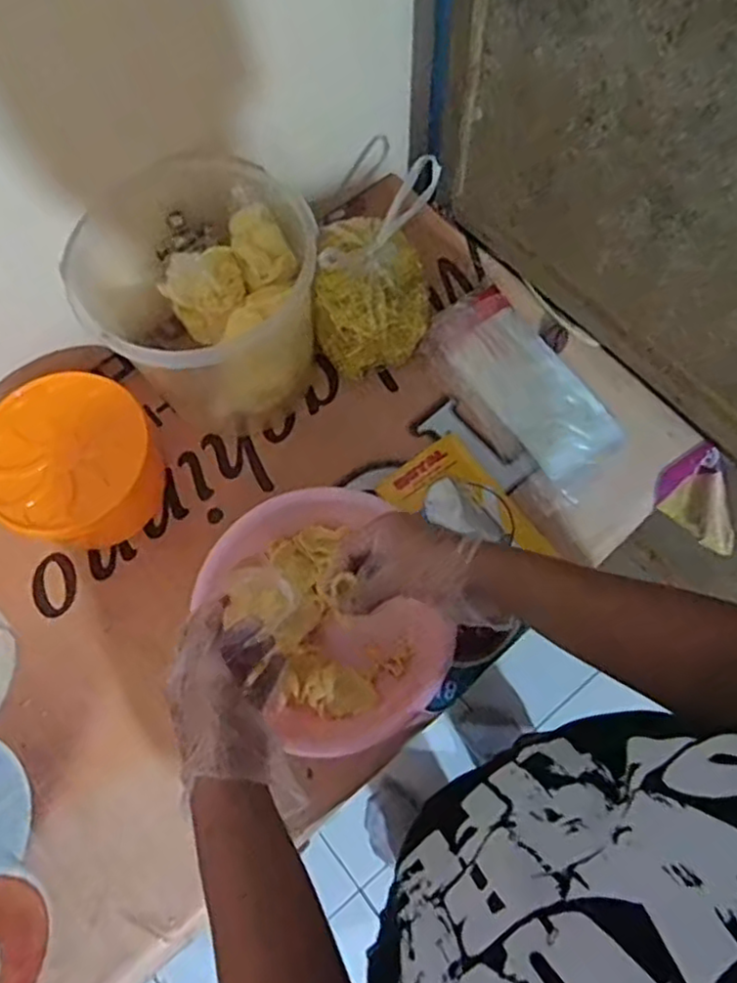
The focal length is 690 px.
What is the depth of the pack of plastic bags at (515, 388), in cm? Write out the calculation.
Endpoints: (447, 308), (595, 467)
Actual span ≈ 27.6 cm
Span in pixels = √((595 − 447)² + (467 − 308)²) = 217 px
Depth = focal length × actual span ÷ span in pixels = 690 × 27.6 ÷ 217 = 87.8 cm
